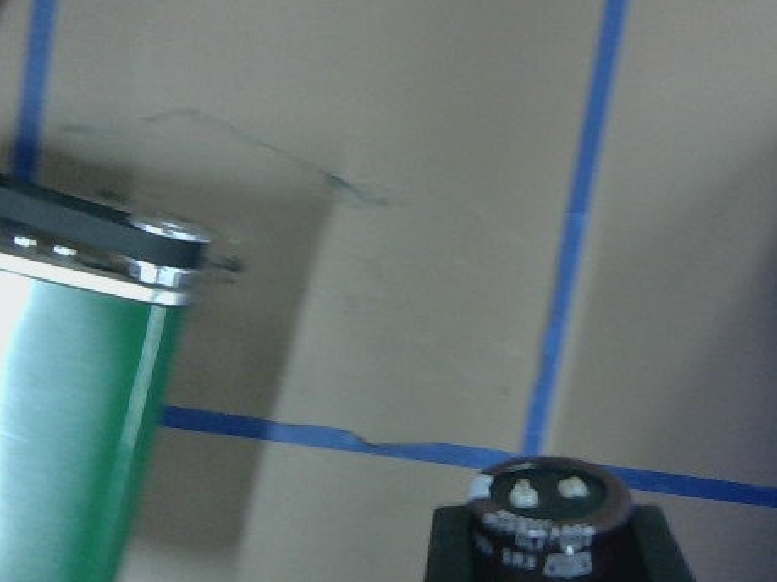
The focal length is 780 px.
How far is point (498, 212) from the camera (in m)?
0.349
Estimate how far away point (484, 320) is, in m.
0.354
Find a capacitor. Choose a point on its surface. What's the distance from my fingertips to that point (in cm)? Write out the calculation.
Where the fingertips would meet: at (547, 552), depth ≈ 16.0 cm
Capacitor: at (549, 516), depth ≈ 13.6 cm
Forward = object depth − fingertip depth = 13.6 − 16.0 = -2.4 cm
Right of the fingertips ≈ -0.1 cm
Down from the fingertips ≈ -1.5 cm
Straight-line distance = √(forward² + right² + down²) = √((-2.4)² + (-0.1)² + (-1.5)²) = 2.8 cm
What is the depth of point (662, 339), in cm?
36.2
